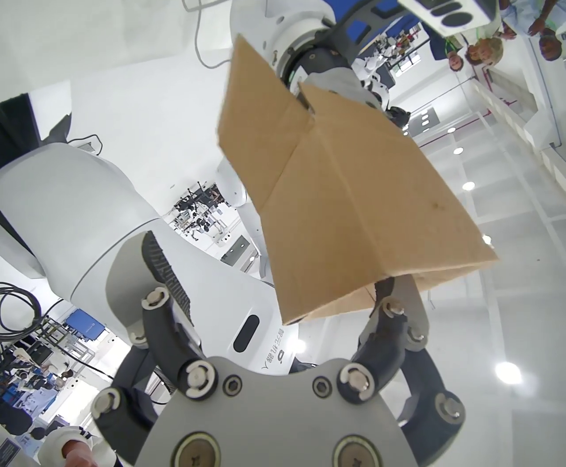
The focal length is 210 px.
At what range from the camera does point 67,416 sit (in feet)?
12.76

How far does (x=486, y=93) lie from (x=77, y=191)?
334.97 inches

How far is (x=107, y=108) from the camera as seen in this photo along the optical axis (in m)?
1.29

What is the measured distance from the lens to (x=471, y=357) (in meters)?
3.40

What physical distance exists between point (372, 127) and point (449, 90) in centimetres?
827.4

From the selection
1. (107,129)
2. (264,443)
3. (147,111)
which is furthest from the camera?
(147,111)

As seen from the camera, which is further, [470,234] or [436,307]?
[436,307]

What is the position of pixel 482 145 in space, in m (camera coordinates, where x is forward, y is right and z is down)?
(5.470, 5.745, -2.616)

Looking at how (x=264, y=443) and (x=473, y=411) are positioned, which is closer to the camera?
(x=264, y=443)

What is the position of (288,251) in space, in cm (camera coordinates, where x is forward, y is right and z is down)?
(10.9, 0.7, 0.7)

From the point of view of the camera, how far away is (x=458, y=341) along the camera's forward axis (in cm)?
372.8

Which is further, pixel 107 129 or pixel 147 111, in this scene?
pixel 147 111

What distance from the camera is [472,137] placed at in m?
5.81

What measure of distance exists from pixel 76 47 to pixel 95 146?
1.76 m

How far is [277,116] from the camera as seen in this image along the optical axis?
0.339 feet

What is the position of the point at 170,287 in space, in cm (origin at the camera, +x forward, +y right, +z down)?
(8.6, -4.4, 2.0)

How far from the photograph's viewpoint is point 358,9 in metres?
0.14

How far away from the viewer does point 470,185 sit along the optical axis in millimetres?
5188

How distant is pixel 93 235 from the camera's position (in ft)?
1.03

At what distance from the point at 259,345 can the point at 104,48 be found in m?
0.46

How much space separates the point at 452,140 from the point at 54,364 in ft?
38.38

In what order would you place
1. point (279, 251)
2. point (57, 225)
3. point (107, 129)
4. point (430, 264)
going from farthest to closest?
point (107, 129), point (57, 225), point (279, 251), point (430, 264)

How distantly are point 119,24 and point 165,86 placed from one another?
176.4 centimetres
